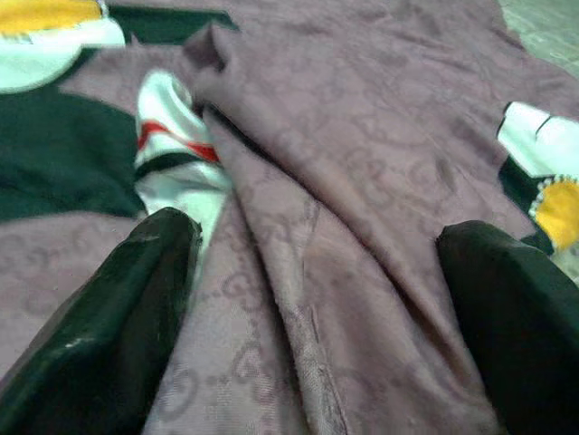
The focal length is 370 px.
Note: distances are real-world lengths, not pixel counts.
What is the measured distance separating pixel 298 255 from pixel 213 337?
0.023m

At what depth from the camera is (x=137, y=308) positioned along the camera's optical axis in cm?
6.2

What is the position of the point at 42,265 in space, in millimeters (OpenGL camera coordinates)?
(-74, -15, -109)

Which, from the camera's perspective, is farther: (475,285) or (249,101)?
(249,101)

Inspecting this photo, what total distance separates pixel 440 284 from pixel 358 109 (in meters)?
0.083

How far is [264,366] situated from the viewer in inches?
2.64

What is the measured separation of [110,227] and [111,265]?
0.072 metres

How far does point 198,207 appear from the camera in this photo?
12.3cm

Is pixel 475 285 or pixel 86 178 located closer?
pixel 475 285

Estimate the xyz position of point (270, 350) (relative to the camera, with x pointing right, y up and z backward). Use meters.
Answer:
(-0.004, -0.026, -0.070)

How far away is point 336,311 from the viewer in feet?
0.240

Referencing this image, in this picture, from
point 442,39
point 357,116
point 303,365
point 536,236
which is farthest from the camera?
point 442,39

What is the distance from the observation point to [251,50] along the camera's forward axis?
16.7cm

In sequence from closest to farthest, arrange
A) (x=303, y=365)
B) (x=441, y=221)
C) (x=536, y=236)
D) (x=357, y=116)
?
(x=303, y=365) < (x=441, y=221) < (x=357, y=116) < (x=536, y=236)

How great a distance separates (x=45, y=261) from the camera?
0.364 ft

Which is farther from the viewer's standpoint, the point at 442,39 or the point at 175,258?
the point at 442,39

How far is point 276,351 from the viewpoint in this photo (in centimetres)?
7.0

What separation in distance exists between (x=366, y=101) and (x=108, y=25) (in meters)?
0.187

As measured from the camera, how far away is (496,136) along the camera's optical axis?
0.225 m

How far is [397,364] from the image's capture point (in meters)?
0.068

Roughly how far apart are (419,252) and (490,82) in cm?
33.4

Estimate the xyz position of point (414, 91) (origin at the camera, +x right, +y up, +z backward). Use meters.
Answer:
(0.074, 0.073, -0.218)

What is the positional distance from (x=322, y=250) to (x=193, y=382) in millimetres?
36
